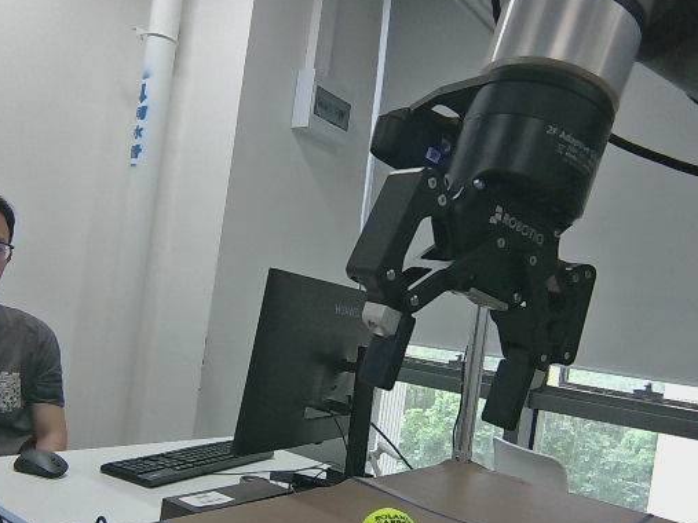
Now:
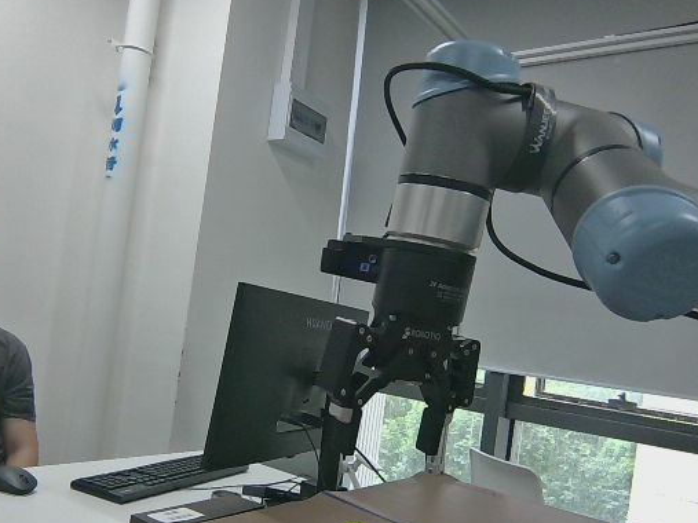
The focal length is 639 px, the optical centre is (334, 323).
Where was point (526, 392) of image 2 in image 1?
[550, 382]
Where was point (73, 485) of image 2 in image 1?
[103, 469]
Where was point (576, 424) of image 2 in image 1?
[600, 414]
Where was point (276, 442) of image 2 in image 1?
[303, 428]
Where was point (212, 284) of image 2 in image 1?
[236, 272]
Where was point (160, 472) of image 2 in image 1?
[188, 457]
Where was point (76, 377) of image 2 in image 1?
[101, 364]
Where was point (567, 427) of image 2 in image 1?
[591, 417]
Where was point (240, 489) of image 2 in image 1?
[267, 474]
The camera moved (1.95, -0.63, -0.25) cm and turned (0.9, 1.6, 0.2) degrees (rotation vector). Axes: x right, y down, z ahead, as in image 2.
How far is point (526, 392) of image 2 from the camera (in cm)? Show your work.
Same point in image 1: (550, 382)
Lens distortion: small
Corrected for the turn = (550, 382) rotated by (-0.9, -1.6, -0.2) degrees = (531, 391)
Disparity in x = 531 - 526 = 5 px, too small to triangulate
Depth by eye ~ 281.0 cm
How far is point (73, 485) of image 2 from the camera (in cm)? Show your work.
Same point in image 1: (103, 469)
Lens distortion: small
Corrected for the turn = (103, 469) rotated by (-0.9, -1.6, -0.2) degrees = (82, 482)
Disparity in x = 82 - 73 = 9 px, too small to triangulate
Depth by eye ~ 130.0 cm
